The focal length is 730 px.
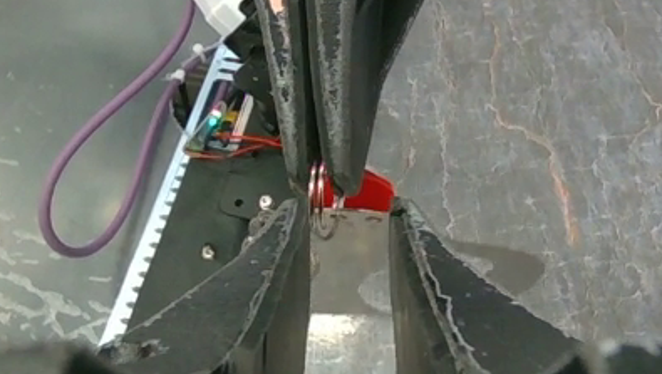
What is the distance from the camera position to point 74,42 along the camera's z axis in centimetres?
59.6

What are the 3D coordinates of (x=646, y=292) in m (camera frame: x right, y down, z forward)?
(0.212, 0.071, 0.486)

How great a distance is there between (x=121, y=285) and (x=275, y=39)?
399 mm

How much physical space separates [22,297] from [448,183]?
1.009 feet

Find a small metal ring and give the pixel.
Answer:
(317, 180)

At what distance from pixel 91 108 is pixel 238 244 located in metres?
0.169

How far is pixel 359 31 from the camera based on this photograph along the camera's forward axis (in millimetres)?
148

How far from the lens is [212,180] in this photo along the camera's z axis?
535 mm

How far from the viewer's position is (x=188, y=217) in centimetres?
52.4

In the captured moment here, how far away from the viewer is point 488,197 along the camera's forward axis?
521 mm

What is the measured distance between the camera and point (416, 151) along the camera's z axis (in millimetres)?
540

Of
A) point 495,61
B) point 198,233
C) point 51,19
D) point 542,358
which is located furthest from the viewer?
point 51,19

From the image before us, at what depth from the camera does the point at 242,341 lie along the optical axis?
0.082 meters

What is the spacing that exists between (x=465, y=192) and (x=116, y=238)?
0.251 m

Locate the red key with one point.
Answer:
[371,192]

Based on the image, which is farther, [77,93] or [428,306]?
[77,93]

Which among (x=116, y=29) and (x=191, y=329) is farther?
(x=116, y=29)

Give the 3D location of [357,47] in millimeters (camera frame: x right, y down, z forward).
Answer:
(6, -29, 148)

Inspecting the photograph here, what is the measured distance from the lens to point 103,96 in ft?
1.879
